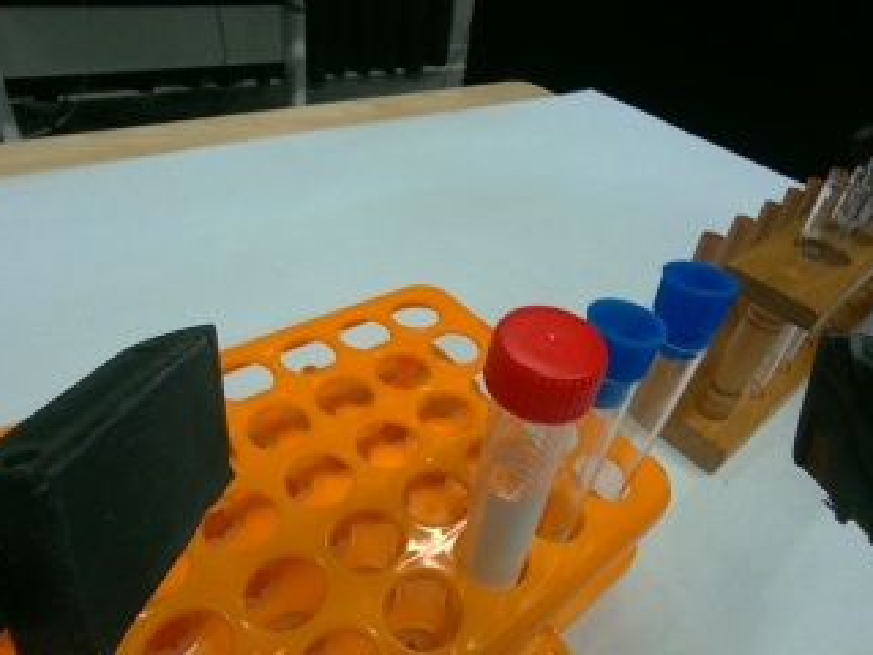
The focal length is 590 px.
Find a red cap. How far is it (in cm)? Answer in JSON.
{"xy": [546, 361], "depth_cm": 9.9}
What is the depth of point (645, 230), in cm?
40.9
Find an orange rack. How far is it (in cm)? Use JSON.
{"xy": [317, 571], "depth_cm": 14.1}
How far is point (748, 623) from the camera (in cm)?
19.6
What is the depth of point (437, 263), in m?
0.337
